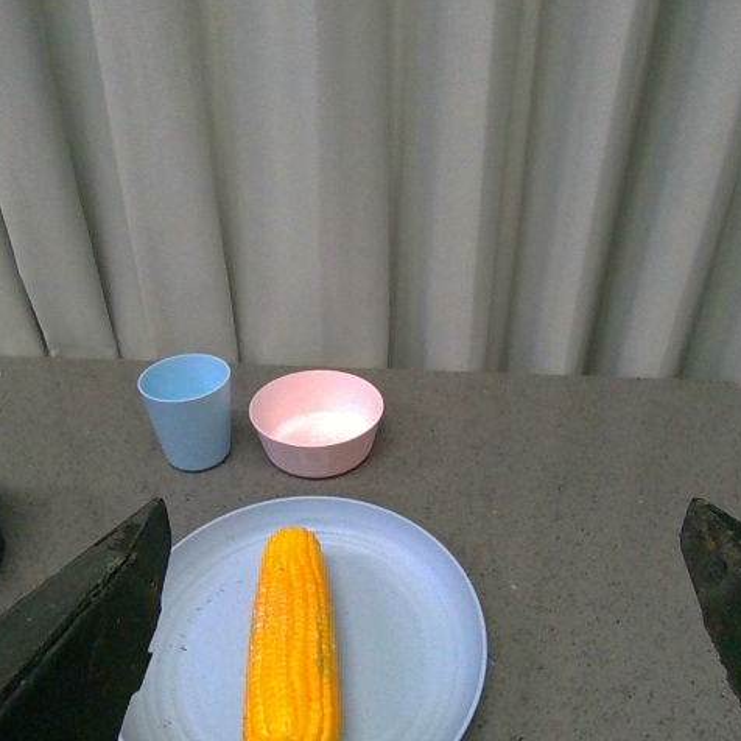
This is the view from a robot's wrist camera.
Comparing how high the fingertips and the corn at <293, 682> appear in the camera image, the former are higher.
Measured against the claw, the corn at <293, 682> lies left.
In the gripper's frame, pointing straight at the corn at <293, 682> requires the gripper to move down.
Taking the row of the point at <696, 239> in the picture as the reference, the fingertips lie below it.
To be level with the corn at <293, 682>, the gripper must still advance 121 millimeters.
